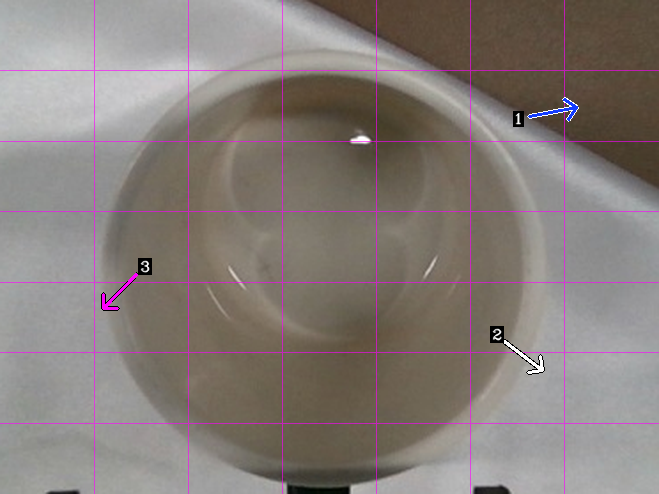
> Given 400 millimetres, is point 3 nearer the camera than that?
yes
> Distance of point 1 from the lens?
224 millimetres
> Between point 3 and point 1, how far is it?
173 millimetres
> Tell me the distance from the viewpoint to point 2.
237 millimetres
